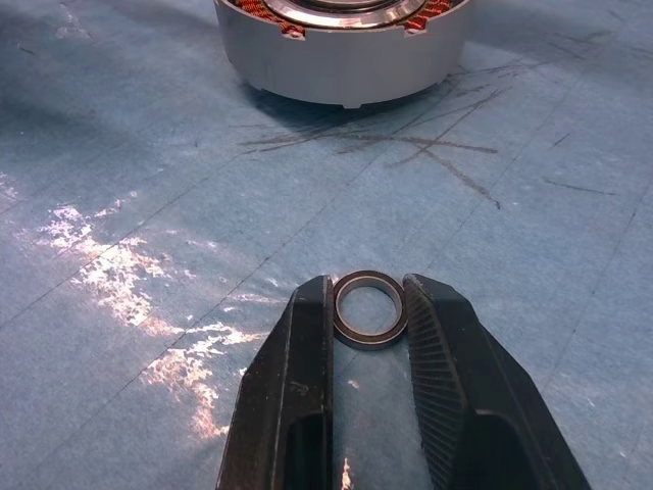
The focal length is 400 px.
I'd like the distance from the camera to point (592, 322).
Close to 10 cm.
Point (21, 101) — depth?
Point (21, 101) sits about 16 cm away.
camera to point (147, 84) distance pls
16 cm.
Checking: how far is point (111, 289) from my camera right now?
11 cm.
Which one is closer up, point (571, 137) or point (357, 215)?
Going with point (357, 215).
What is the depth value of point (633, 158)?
Roughly 14 cm.
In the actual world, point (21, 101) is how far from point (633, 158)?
They're about 23 cm apart.
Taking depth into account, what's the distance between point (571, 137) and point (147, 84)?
I get 16 cm.
